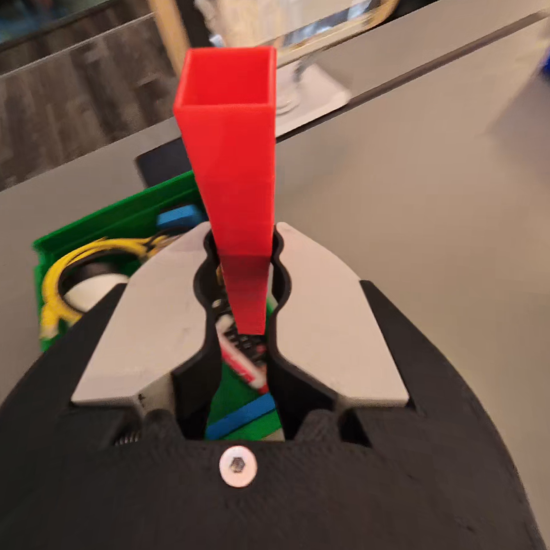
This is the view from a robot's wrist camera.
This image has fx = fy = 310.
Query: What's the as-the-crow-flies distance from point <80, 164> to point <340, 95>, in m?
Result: 0.490 m
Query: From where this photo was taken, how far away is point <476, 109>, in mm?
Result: 525 mm
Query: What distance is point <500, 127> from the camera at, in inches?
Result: 19.9 in
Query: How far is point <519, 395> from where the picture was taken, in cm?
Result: 35.8 cm
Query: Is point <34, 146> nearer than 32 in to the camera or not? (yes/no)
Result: no
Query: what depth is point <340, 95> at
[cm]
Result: 55.3 cm
